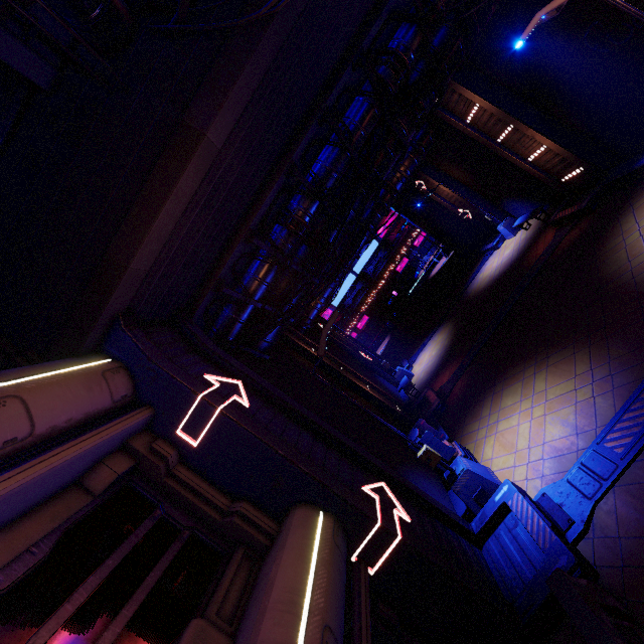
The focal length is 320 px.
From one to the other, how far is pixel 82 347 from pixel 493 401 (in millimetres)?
11671

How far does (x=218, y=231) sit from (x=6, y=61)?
13.1 feet

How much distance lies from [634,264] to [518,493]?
7192 millimetres

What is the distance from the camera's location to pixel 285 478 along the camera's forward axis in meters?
5.71

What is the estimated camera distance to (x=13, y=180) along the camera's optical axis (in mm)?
5855

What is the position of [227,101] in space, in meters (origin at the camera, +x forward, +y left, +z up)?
(5.09, 1.49, 3.49)

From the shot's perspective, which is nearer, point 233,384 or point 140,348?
point 140,348

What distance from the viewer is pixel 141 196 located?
5301mm

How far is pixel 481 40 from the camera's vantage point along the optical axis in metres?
11.8

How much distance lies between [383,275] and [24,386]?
52.6m

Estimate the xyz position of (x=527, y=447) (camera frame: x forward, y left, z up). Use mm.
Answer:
(8383, -5357, -3261)

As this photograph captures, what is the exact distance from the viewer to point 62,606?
138 inches

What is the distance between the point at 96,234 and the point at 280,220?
462 centimetres

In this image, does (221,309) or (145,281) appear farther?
(221,309)

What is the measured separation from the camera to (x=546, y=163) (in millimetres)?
14422

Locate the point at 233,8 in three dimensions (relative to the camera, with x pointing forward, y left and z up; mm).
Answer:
(5086, 1391, 4951)

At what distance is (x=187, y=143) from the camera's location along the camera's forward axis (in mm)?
5164

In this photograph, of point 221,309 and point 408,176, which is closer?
point 221,309

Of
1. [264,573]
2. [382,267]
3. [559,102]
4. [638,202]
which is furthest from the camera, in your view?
[382,267]

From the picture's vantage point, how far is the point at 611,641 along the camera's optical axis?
394cm

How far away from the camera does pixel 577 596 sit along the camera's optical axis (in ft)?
14.9

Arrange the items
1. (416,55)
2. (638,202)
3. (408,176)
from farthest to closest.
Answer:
(408,176), (638,202), (416,55)

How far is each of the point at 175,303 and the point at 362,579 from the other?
6634 millimetres
